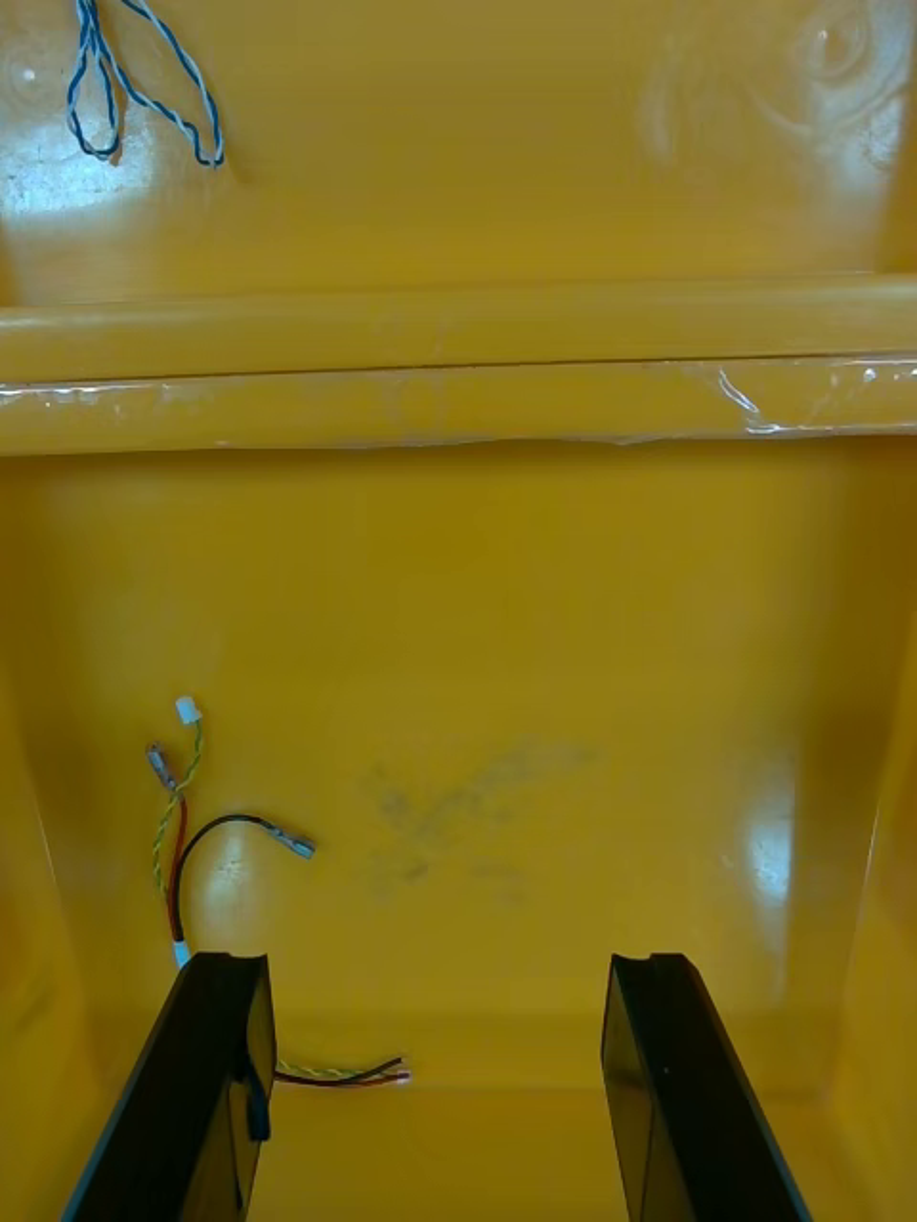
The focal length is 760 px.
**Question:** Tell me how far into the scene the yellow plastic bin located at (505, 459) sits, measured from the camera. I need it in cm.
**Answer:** 22.5 cm.

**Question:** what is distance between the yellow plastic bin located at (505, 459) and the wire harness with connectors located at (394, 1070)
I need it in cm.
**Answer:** 25.1 cm.

